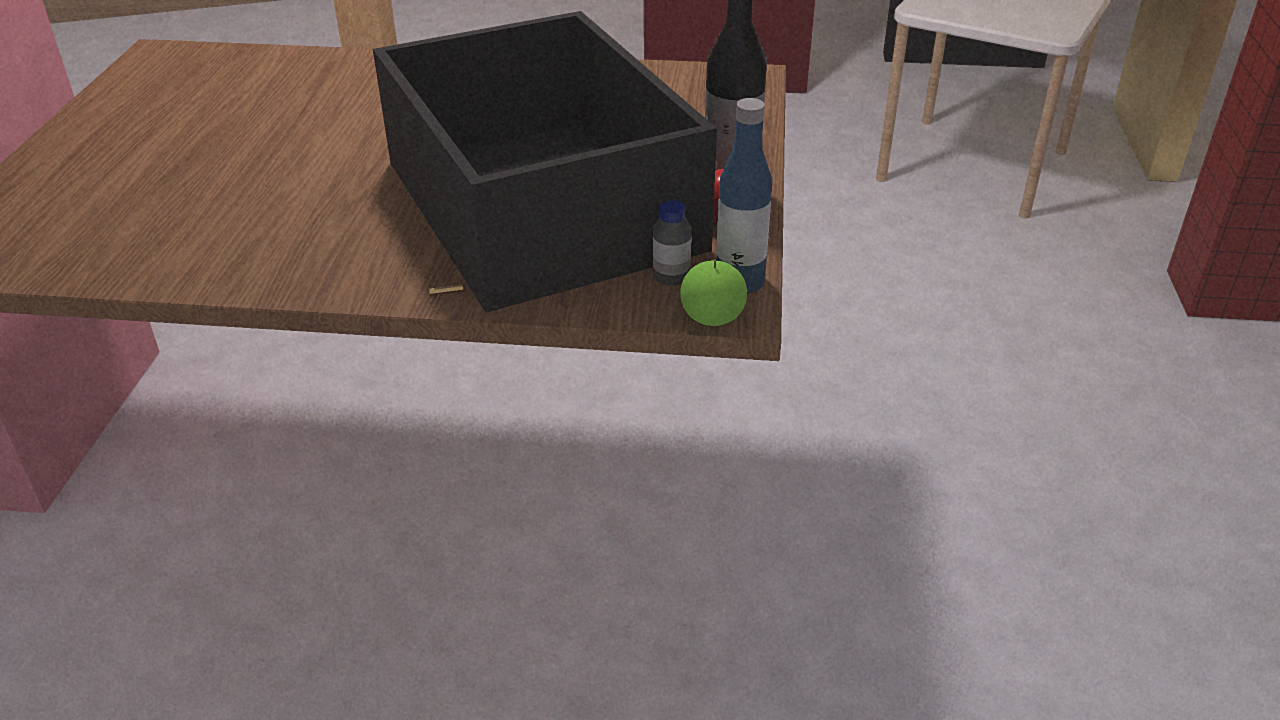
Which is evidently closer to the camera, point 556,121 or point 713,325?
point 713,325

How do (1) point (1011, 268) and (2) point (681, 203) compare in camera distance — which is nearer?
(2) point (681, 203)

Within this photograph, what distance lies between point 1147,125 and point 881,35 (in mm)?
1030

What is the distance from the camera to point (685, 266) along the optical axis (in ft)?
4.50

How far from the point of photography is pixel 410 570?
1.98 metres

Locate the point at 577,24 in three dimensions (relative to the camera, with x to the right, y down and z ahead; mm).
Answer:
(-88, -470, 1607)

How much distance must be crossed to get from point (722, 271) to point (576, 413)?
106.9 centimetres

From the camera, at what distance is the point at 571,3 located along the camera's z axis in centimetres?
403.0

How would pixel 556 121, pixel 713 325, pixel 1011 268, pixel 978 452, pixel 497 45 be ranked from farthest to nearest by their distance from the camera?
1. pixel 1011 268
2. pixel 978 452
3. pixel 556 121
4. pixel 497 45
5. pixel 713 325

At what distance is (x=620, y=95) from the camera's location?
5.038 ft

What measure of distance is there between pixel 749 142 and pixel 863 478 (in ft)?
3.46

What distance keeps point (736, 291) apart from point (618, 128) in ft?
1.33

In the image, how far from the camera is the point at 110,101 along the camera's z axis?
5.843 ft

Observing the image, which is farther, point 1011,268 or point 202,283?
point 1011,268

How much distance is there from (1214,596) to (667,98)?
1291 mm

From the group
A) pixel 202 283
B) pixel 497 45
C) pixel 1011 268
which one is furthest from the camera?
pixel 1011 268

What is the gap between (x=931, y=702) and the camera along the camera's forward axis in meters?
1.77

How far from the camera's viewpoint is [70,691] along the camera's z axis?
5.876ft

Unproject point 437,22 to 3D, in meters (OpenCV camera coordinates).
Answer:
(-0.689, -1.148, 3.899)

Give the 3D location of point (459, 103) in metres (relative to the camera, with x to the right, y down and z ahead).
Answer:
(-0.252, -0.358, 1.601)

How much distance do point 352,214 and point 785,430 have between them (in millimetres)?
1057

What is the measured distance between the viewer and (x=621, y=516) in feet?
6.83

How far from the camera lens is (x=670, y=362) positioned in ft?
7.99
